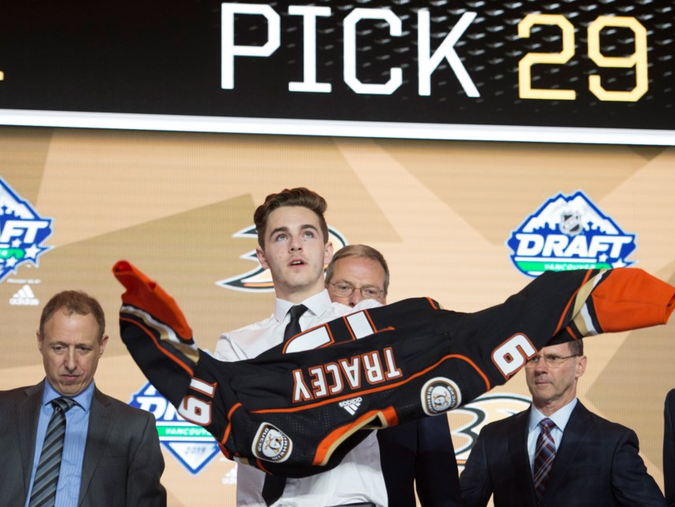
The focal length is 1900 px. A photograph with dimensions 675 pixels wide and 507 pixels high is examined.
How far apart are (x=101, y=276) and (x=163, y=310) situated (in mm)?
2229

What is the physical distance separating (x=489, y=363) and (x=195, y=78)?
2.25 metres

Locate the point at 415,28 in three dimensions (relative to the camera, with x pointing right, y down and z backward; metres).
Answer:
(0.25, -0.71, -6.06)

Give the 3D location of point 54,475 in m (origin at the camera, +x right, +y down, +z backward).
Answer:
(-0.69, 0.54, -4.63)

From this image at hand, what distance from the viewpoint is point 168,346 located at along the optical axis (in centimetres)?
366

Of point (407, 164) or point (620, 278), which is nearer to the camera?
point (620, 278)

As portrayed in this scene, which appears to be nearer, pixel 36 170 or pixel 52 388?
pixel 52 388

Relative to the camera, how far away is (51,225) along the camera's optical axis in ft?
18.6

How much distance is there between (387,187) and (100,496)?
1.72 m

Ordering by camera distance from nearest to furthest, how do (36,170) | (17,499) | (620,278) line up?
(620,278)
(17,499)
(36,170)

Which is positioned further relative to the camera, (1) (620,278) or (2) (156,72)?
(2) (156,72)

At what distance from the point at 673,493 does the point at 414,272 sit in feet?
3.79

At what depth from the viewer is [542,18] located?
6218mm

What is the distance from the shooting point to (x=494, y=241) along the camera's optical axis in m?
5.98

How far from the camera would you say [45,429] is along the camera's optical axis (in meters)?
4.73

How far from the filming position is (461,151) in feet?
19.8

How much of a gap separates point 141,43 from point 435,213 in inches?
41.7

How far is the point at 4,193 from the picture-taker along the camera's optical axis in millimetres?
5678

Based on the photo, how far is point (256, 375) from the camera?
392 cm

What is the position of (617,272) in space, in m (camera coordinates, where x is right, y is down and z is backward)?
(0.54, 0.04, -3.70)

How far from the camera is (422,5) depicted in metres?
6.10

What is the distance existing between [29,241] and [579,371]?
1668mm

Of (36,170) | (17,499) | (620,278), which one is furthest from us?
(36,170)
